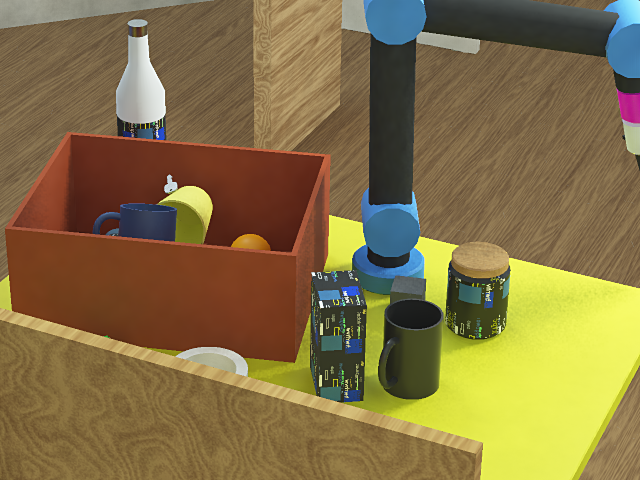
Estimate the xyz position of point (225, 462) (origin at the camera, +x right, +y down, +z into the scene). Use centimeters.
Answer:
(-9.8, 23.1, 178.2)

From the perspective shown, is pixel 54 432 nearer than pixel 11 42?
Yes

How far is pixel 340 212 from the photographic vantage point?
13.665 feet

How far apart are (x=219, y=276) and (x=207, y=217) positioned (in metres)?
0.20

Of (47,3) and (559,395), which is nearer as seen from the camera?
(559,395)

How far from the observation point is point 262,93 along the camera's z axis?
4.25m

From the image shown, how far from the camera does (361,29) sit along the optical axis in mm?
5118

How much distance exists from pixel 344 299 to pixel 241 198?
1.373 ft

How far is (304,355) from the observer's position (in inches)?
93.59

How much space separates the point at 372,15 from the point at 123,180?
518 millimetres

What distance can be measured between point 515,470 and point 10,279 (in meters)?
0.74

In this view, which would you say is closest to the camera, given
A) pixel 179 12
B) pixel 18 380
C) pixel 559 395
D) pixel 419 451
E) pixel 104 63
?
pixel 419 451

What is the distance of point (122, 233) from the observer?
2.39 m

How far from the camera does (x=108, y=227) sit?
8.687ft

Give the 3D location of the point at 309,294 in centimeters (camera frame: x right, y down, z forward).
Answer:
(-1.5, 7.7, 244.5)

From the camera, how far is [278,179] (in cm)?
255.9

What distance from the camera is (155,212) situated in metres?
2.37

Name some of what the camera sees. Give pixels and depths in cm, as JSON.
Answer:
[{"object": "jar", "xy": [477, 290], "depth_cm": 237.2}]
